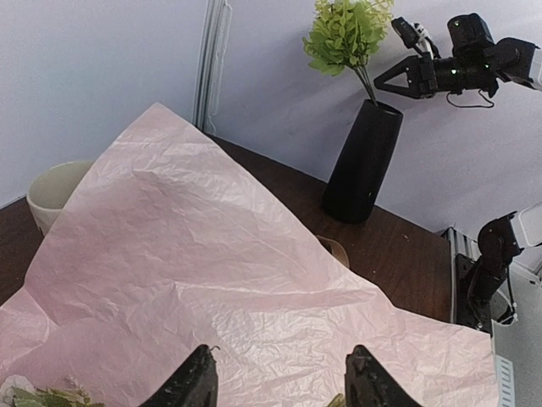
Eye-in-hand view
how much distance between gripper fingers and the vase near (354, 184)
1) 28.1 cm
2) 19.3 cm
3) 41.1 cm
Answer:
3
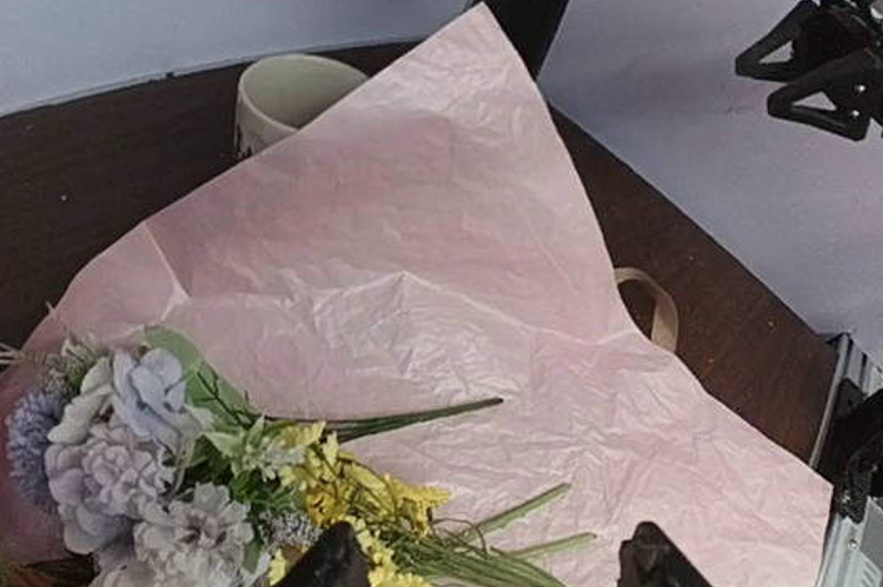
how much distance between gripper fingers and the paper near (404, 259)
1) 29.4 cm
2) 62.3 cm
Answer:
1
